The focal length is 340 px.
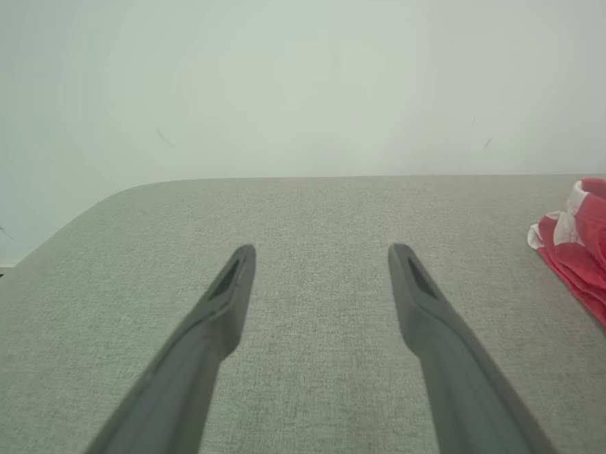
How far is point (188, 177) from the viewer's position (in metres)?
0.67

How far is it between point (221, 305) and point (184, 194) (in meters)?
0.39

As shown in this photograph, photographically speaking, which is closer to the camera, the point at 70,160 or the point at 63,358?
the point at 63,358

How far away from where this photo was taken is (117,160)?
2.167ft

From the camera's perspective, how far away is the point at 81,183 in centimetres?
69.0

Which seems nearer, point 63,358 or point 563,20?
point 63,358

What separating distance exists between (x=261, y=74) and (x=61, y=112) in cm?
38.2

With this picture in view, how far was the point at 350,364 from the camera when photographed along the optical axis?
0.20 meters

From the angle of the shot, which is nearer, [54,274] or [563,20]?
[54,274]

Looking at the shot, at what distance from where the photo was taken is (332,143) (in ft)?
2.03

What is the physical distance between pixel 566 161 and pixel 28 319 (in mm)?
817

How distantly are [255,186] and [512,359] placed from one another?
357 millimetres

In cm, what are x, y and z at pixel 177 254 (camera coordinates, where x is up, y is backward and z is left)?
(-2.6, -31.7, 11.8)

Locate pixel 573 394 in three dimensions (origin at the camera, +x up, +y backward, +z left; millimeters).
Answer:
(-96, -171, -155)

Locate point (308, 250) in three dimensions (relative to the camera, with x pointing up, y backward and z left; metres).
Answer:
(-0.022, -0.300, -0.005)

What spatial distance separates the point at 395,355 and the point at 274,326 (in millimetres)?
84

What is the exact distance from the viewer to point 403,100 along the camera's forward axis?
577 millimetres

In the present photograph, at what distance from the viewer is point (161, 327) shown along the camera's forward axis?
24.0 centimetres

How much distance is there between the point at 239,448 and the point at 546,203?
381 millimetres

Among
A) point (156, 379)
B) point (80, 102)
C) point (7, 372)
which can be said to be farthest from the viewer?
point (80, 102)

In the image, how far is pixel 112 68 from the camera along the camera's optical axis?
58.3 cm

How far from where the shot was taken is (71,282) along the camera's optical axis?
0.30m

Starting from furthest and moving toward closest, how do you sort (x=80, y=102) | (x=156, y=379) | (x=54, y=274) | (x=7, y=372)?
(x=80, y=102), (x=54, y=274), (x=7, y=372), (x=156, y=379)
